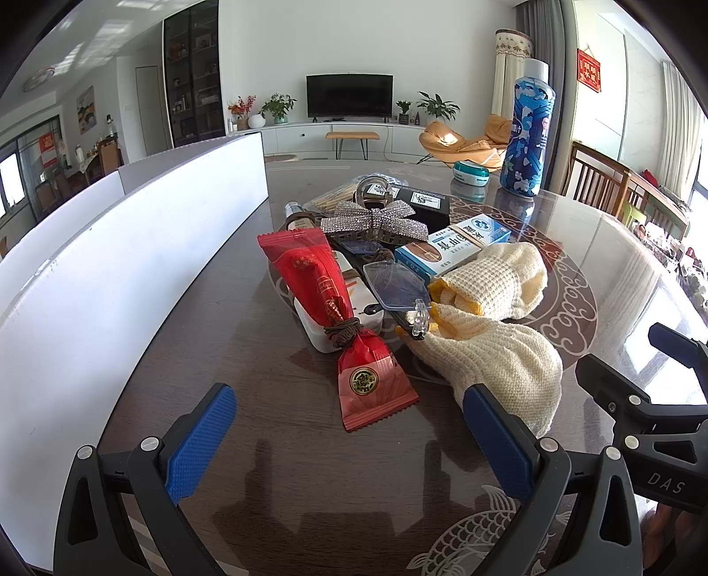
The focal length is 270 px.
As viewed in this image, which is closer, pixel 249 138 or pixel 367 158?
pixel 249 138

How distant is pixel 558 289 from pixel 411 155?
272.9 cm

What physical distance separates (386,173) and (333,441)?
463 millimetres

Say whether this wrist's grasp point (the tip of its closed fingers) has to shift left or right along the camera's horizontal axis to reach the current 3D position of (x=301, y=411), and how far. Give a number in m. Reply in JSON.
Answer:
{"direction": "left", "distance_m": 0.025}

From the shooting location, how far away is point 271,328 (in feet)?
0.595

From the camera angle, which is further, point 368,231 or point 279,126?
point 279,126

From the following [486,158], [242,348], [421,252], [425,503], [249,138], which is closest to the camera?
[425,503]

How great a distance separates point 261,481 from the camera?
0.355 feet

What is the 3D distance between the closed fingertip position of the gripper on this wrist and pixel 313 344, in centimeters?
4.0

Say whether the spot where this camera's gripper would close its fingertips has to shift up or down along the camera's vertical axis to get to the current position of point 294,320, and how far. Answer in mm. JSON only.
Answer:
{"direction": "up", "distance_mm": 25}

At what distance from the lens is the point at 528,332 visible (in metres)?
0.118

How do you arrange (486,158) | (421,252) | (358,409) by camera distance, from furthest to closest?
(486,158), (421,252), (358,409)

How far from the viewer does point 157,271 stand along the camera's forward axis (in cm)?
17.0

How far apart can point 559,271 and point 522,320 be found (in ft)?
0.416

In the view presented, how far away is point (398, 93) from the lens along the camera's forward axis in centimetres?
212.2

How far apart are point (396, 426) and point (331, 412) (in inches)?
1.40

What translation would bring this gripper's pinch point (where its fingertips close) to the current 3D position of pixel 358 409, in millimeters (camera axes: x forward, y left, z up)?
(1, -6, -17)

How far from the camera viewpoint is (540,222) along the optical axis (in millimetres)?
339

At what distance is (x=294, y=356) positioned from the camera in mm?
165

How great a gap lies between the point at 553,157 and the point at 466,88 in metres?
1.155

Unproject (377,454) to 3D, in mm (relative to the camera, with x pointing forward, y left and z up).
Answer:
(120, -15, -73)

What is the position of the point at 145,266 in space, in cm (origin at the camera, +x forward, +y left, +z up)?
(15.6, 14.6, 2.9)

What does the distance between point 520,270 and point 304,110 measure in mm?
3075

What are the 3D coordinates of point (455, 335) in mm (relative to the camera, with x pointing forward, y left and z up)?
(148, -63, -17)

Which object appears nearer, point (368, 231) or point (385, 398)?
point (385, 398)

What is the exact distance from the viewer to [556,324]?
182 mm

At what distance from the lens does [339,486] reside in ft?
0.356
